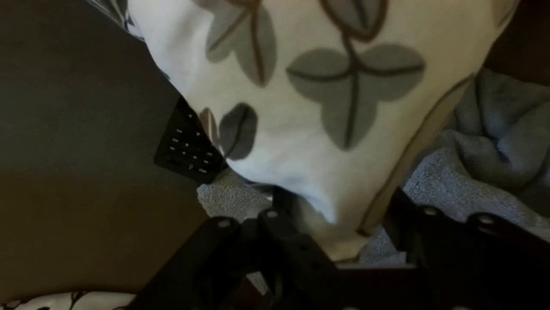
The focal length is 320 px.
Question: Estimate how far from the lens the surface at (510,205) is. Measure in cm.
Answer: 25.8 cm

Question: Can you tell me which is farther away, the surface at (238,24) or the surface at (139,179)?
Answer: The surface at (139,179)

Question: Please give distance of the black keypad @ (188,146) from the surface at (320,273). Measure in cm.
Answer: 21.3 cm

Question: Which one is more in the foreground, the surface at (22,235) or the surface at (320,273)?
Answer: The surface at (320,273)

Question: What depth does the camera see the surface at (130,118) at? Measure in cm.
Answer: 30.2 cm

Question: Distance of the black keypad @ (188,146) from the lens? Measure in cm.
Answer: 27.4 cm

Question: How far would I have to move to get from the surface at (139,179) to the surface at (238,24) in a straight line? Measure in cm.
Answer: 23.9 cm

